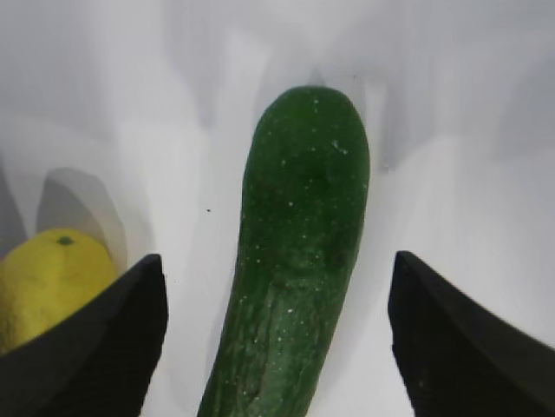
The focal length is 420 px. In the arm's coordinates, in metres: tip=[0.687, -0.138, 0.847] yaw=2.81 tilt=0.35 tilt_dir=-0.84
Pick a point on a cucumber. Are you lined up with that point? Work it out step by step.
Cucumber: at (299, 261)
Spot straight below the gripper: (289, 260)
Offset right in the image ≈ 0.003 m
Offset up in the image ≈ 0.000 m
Image right, in the arm's axes = (cos(yaw), sin(yaw)) = (cos(2.81), sin(2.81)) = (-0.946, 0.326)
Image up, in the arm's axes = (-sin(yaw), cos(yaw)) = (-0.326, -0.946)
Move = offset right × image right + offset up × image up = 0.003 × (-0.946, 0.326) + 0.000 × (-0.326, -0.946) = (-0.003, 0.001) m
Goal = tip + move = (0.687, -0.138) + (-0.003, 0.001) = (0.684, -0.137) m
Distance to move = √((-0.003)² + 0.001²) = 0.003 m
Lined up (within 0.02 m)? 0.003 < 0.02, so yes
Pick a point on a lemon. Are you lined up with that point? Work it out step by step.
Lemon: at (48, 282)
Spot straight below the gripper: (289, 260)
Offset right in the image ≈ -0.097 m
Offset up in the image ≈ -0.022 m
Image right, in the arm's axes = (cos(yaw), sin(yaw)) = (cos(2.81), sin(2.81)) = (-0.946, 0.326)
Image up, in the arm's axes = (-sin(yaw), cos(yaw)) = (-0.326, -0.946)
Move = offset right × image right + offset up × image up = -0.097 × (-0.946, 0.326) + (-0.022) × (-0.326, -0.946) = (0.099, -0.011) m
Goal = tip + move = (0.687, -0.138) + (0.099, -0.011) = (0.786, -0.149) m
Distance to move = √(0.099² + (-0.011)²) = 0.100 m
Lined up (within 0.02 m)? 0.100 ≥ 0.02, so no
